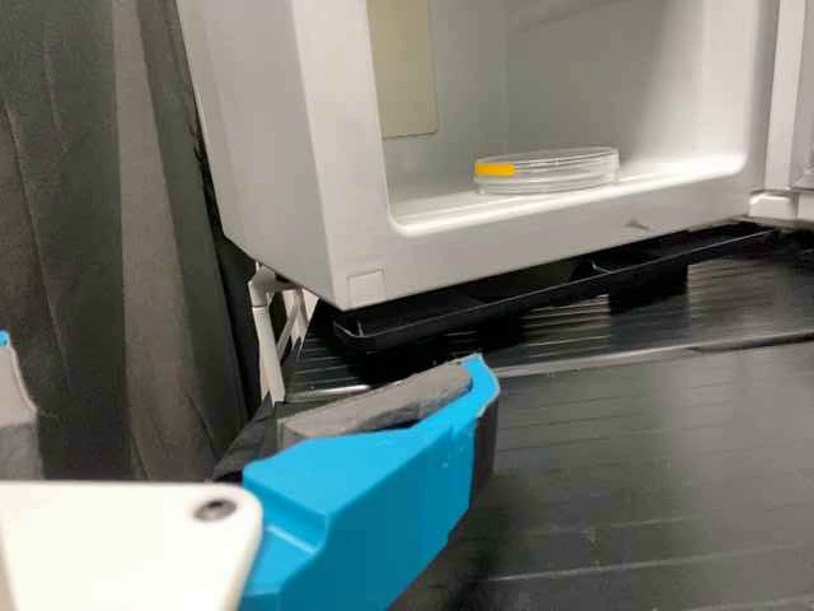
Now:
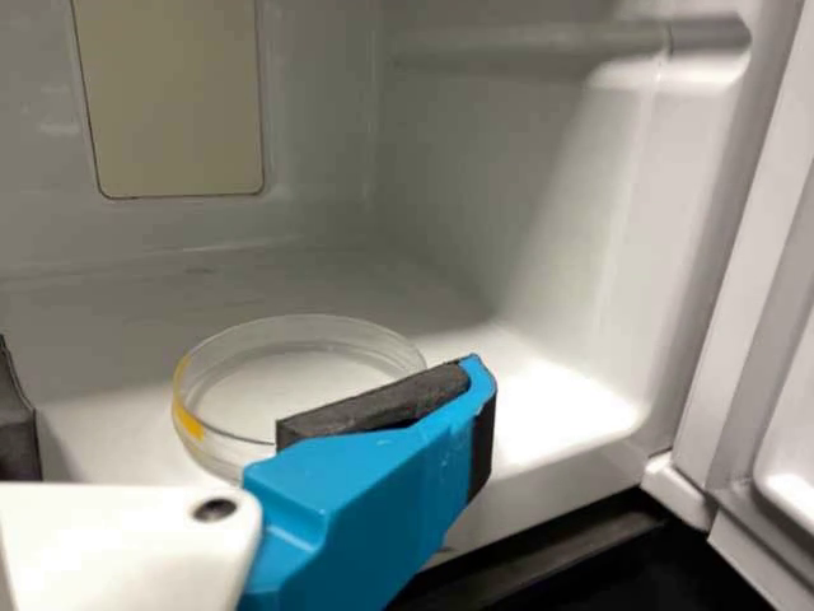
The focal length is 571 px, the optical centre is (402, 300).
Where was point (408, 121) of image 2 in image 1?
[533, 59]
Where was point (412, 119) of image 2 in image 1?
[536, 57]
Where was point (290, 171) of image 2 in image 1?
[451, 112]
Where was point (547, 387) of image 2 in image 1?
[677, 168]
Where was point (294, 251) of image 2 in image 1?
[459, 170]
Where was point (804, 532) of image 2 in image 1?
out of view
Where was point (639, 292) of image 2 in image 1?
[726, 85]
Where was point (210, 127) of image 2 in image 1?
[401, 86]
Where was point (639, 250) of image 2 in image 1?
[722, 60]
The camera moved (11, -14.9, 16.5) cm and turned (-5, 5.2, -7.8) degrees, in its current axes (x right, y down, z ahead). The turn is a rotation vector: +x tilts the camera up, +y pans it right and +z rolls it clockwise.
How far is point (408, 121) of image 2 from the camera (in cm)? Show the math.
In image 1: (533, 59)
Lens distortion: small
Without the rotation = (533, 59) rotated by (5, -5.2, 7.8) degrees = (519, 21)
Parallax in x = 519 - 408 = 111 px
Pixels from centre = 519 - 402 = 117 px
Depth = (focal length * move right - pixels from centre * move ahead) / parallax = (571 * 11 - 117 * 16.5) / 111 = (6281 - 1930.5) / 111 = 4350.5 / 111 = 39.2 cm
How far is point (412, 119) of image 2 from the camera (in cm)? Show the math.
In image 1: (536, 57)
Lens distortion: small
Without the rotation = (536, 57) rotated by (5, -5.2, 7.8) degrees = (522, 19)
Parallax in x = 522 - 412 = 110 px
Pixels from centre = 522 - 402 = 120 px
Depth = (focal length * move right - pixels from centre * move ahead) / parallax = (571 * 11 - 120 * 16.5) / 110 = (6281 - 1980) / 110 = 4301 / 110 = 39.1 cm
